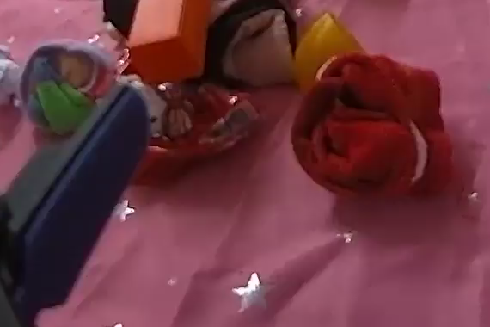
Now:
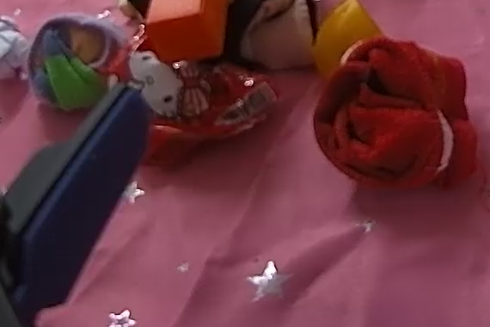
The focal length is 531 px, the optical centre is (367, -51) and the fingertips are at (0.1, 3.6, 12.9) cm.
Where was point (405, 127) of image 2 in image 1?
[379, 139]
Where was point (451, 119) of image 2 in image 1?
[425, 129]
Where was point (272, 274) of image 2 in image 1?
[256, 286]
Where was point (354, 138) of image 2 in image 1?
[331, 152]
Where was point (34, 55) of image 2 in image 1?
[26, 82]
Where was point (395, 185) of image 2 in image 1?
[374, 196]
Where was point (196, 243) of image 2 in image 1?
[185, 256]
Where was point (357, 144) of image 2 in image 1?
[334, 157]
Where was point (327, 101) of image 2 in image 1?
[304, 116]
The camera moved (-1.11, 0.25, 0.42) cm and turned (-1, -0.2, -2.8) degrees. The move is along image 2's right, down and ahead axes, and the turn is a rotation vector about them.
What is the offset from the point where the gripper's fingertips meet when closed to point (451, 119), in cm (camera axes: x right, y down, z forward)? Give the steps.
Match in image 1: (425, 129)
Lens distortion: small
Without the rotation = (425, 129) rotated by (1, 0.2, 2.8) degrees = (418, 121)
Shift in x = 418 - 451 = -33 px
Pixels from centre = 418 - 367 = 51 px
Depth = (focal length * move right - pixels from centre * move ahead) / shift = (531 * (-1.11) - 51 * 0.42) / (-33) = (-589.41 - 21.42) / (-33) = -610.83 / (-33) = 18.5 cm
Right of the camera: about 3.1 cm
Down from the camera: about 6.2 cm
From the fingertips = (right, down, depth) - fingertips = (3.1, 6.2, 18.5) - (0.1, 3.6, 12.9) = (3.0, 2.6, 5.6) cm
Would closing now pinch that exact spot? no
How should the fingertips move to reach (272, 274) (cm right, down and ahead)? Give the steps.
Match in image 1: (256, 286)
Lens distortion: too large to triangulate
Depth: about 15.0 cm
Right of the camera: about -3.1 cm
Down from the camera: about 10.8 cm
From the fingertips = (right, down, depth) - fingertips = (-3.1, 10.8, 15.0) - (0.1, 3.6, 12.9) = (-3.2, 7.2, 2.1) cm
Would closing now pinch that exact spot? no
